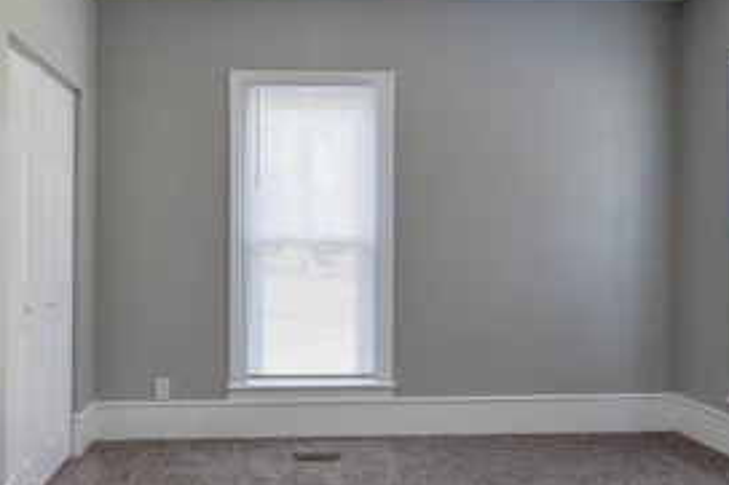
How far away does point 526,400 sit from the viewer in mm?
4698

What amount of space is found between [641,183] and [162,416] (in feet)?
10.5

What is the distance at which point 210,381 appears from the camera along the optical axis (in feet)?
14.5

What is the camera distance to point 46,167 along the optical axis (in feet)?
11.8

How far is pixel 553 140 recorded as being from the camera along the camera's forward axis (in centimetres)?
476

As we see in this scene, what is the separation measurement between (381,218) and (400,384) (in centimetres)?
99

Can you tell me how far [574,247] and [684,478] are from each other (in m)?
1.44

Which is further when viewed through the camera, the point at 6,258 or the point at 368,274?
the point at 368,274

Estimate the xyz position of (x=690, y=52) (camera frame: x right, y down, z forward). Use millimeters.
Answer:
(1896, -1121, 4769)

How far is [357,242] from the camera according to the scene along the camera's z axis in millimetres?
4596

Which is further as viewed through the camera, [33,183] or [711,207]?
[711,207]

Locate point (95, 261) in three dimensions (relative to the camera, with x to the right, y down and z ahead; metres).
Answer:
(-1.57, 0.11, 4.32)

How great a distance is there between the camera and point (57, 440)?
3704 mm

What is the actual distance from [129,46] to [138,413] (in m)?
2.13

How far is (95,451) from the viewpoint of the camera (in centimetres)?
408

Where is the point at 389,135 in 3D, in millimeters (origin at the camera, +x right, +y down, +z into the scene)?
(127, -628, 4583)

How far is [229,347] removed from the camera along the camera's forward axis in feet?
14.5

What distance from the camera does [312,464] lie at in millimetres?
3958

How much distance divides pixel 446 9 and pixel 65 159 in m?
2.38

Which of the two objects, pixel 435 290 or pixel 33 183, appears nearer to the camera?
pixel 33 183

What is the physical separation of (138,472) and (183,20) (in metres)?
2.54
